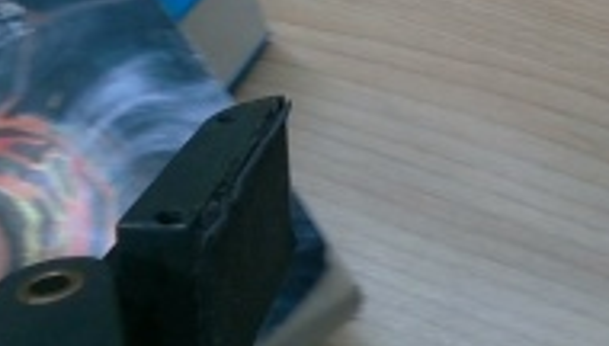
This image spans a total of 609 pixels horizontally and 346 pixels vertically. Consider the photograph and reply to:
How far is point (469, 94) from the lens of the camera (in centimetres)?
18.5

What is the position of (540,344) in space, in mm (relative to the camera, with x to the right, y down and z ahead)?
(52, 38, 152)

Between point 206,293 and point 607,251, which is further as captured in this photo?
point 607,251

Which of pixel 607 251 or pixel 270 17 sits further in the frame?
pixel 270 17

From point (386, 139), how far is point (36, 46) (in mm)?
84

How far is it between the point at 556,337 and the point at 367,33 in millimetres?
100

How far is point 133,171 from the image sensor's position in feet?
0.431

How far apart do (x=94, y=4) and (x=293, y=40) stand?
0.066 m

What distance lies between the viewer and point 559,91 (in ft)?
0.589

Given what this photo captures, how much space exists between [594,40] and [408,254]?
0.268 feet

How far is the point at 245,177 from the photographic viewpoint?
0.257 feet

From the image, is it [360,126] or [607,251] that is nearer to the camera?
[607,251]

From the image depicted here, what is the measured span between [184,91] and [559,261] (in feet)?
0.304

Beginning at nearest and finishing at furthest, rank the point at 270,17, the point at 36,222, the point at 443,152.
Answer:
1. the point at 36,222
2. the point at 443,152
3. the point at 270,17

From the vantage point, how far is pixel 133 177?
0.131 metres

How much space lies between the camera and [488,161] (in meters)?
0.175

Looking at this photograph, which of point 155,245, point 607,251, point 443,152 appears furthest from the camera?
point 443,152

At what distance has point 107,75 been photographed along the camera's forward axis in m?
0.144

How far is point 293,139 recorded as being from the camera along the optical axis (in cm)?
19.1

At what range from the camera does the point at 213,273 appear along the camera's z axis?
0.071 m

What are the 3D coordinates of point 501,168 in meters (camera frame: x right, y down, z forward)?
(0.050, -0.001, 0.174)

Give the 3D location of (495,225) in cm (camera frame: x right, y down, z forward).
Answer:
(4.7, 1.3, 16.7)

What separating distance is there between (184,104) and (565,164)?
95 millimetres
